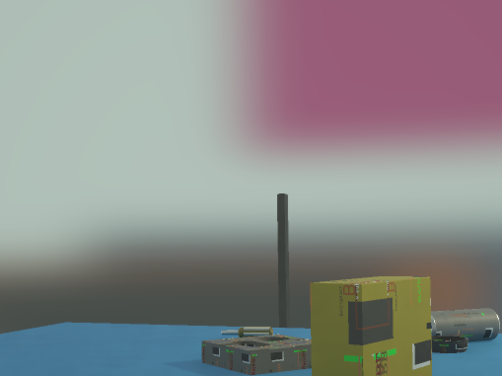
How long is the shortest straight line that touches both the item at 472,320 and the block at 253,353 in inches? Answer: Roughly 10 inches.
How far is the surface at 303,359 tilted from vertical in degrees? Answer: Roughly 0°.
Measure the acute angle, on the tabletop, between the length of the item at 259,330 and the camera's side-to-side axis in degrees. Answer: Roughly 8°.
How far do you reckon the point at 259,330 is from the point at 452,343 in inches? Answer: Roughly 14 inches.
